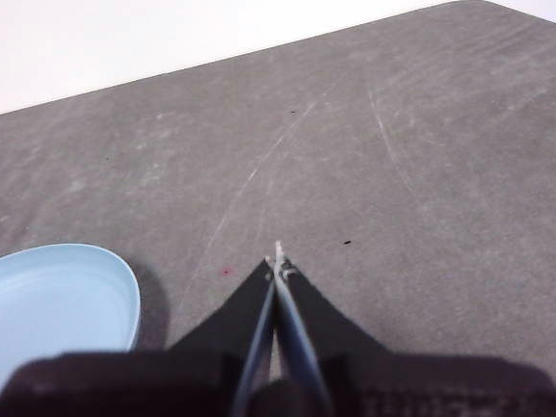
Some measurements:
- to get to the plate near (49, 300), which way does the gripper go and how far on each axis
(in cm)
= left: 16.3, then down: 11.9, then forward: 14.7
